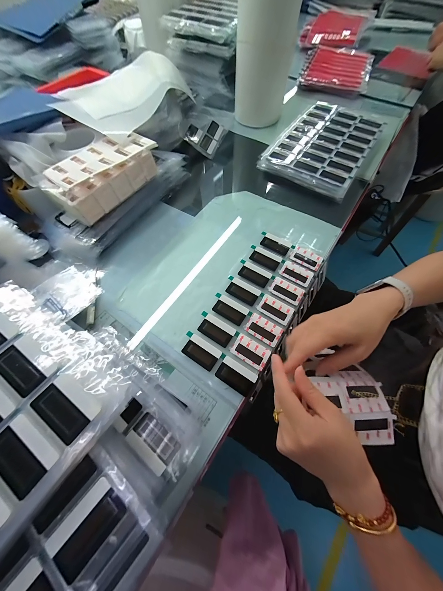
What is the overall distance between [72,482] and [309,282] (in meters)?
0.384

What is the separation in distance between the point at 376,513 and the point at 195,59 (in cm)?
91.6

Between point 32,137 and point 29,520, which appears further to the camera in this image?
point 32,137

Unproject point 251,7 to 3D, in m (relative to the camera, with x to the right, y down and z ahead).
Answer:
(0.084, -0.802, 0.584)

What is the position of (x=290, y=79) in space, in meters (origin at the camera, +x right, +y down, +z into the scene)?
(0.232, -0.729, 0.707)

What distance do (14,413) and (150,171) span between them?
418 millimetres

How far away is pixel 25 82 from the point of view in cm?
64.4

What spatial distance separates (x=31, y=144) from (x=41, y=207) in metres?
0.110

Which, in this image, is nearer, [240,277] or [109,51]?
[240,277]

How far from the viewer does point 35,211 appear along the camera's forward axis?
1.343 ft

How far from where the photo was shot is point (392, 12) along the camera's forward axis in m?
1.033

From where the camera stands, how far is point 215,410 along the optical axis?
29.0cm

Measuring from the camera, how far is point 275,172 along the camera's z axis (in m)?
0.482

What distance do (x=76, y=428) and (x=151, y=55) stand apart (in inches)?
32.75

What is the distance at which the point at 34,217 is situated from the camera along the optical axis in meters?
0.437

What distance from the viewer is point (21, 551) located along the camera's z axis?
0.525 feet

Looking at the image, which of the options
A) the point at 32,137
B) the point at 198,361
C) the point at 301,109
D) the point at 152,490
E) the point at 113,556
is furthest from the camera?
the point at 301,109

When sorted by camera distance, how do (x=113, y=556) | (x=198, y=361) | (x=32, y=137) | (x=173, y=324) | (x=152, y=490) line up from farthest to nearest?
(x=32, y=137)
(x=173, y=324)
(x=198, y=361)
(x=152, y=490)
(x=113, y=556)

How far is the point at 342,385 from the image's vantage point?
10.02 inches

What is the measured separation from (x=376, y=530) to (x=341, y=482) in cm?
5.0

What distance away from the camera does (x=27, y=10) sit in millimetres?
704

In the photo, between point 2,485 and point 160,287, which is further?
point 160,287

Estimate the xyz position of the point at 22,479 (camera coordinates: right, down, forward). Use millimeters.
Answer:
(-155, 143, 163)
